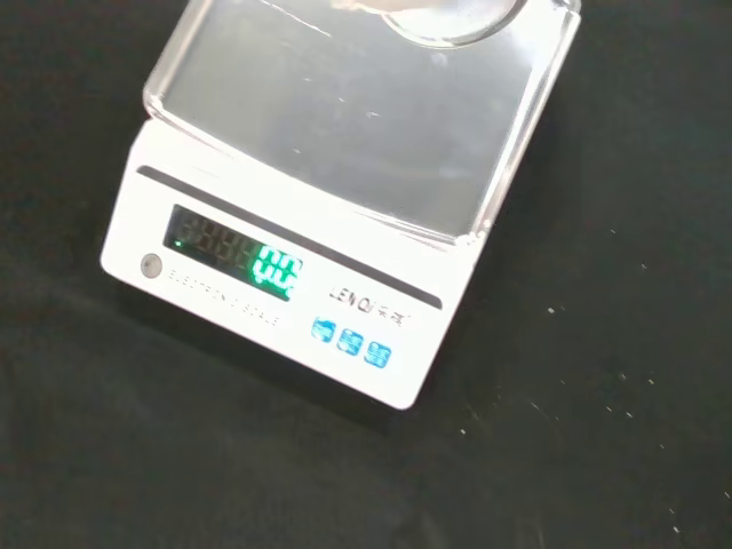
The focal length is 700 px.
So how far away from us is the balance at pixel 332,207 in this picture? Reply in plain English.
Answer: I'd say 0.364 m.
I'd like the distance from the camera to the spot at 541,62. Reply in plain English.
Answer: Maybe 0.371 m.
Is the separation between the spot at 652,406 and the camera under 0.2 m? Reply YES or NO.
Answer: NO
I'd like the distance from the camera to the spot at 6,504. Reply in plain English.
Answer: 0.386 m from the camera.
